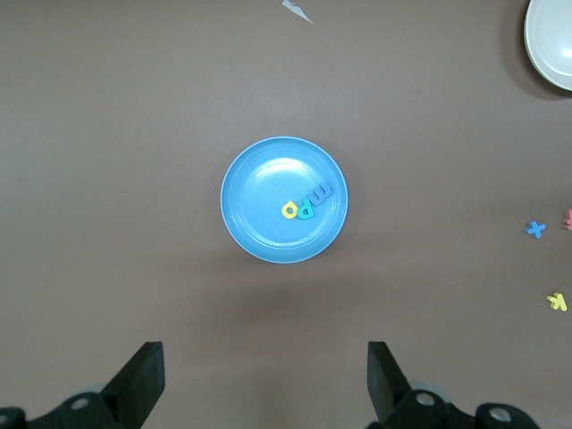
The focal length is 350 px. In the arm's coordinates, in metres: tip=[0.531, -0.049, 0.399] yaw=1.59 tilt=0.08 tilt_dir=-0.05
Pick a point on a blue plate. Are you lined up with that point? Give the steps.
Blue plate: at (284, 189)
Going straight down, the gripper lands at: (283, 215)
Offset right in the picture ~ 0.002 m
Offset up in the picture ~ 0.040 m
Picture right, in the arm's axes = (cos(yaw), sin(yaw)) = (cos(1.59), sin(1.59)) = (-0.019, 1.000)
Picture up, in the arm's axes = (-sin(yaw), cos(yaw)) = (-1.000, -0.019)
Move = offset right * picture right + offset up * picture up = 0.002 * (-0.019, 1.000) + 0.040 * (-1.000, -0.019) = (-0.040, 0.001) m
New position = tip + move = (0.531, -0.049) + (-0.040, 0.001) = (0.491, -0.048) m
Length of the move = sqrt((-0.040)**2 + 0.001**2) = 0.040 m
Lined up (within 0.02 m)? 0.040 >= 0.02, so no
